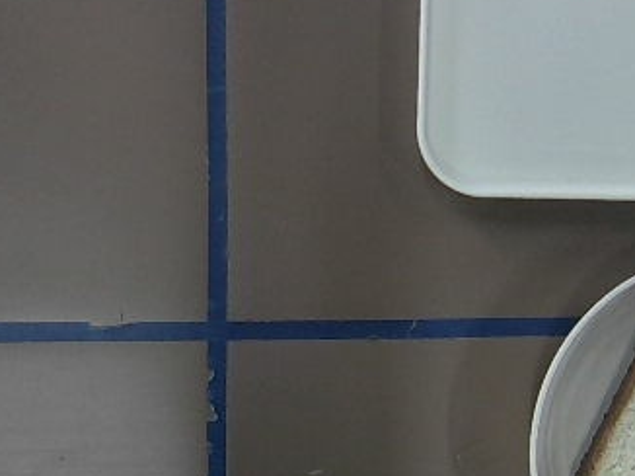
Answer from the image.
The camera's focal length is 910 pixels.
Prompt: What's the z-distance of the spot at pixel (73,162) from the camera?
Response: approximately 440 mm

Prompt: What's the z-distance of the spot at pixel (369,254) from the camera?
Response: approximately 461 mm

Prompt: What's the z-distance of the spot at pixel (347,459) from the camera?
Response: approximately 464 mm

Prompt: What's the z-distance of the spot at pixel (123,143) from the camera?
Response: approximately 443 mm

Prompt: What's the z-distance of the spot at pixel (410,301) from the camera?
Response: approximately 465 mm

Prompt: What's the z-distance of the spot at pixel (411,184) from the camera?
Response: approximately 463 mm

